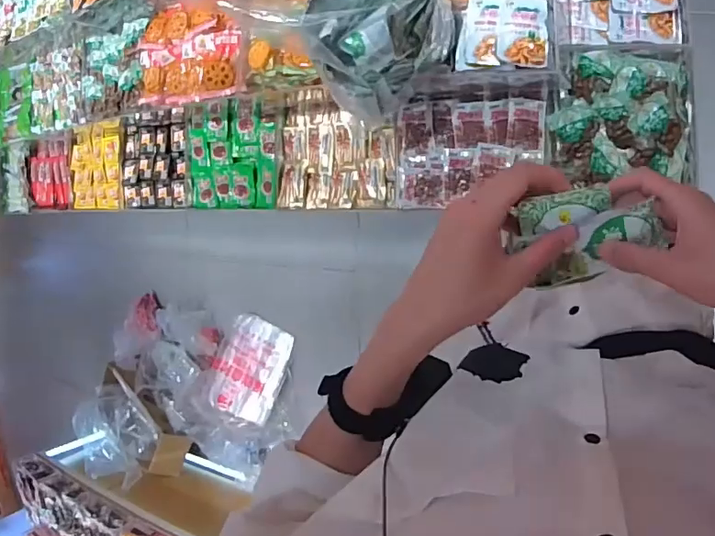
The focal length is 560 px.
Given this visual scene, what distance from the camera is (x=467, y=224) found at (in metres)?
0.368

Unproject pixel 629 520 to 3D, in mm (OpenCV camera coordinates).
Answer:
(137, 139, 251)

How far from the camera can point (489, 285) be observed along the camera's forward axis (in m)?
0.367

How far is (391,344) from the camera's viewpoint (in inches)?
15.59

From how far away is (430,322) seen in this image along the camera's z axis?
0.384 metres

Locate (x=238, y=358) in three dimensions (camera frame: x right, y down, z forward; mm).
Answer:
(-441, 330, 2018)

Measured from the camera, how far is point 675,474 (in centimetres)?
28.8

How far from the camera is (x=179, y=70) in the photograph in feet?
3.307

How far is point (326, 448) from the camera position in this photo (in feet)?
1.419

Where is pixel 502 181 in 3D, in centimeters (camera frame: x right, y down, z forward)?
(9.6, -5.7, 36.1)

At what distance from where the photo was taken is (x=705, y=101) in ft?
4.213

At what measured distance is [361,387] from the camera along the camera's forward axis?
409 millimetres
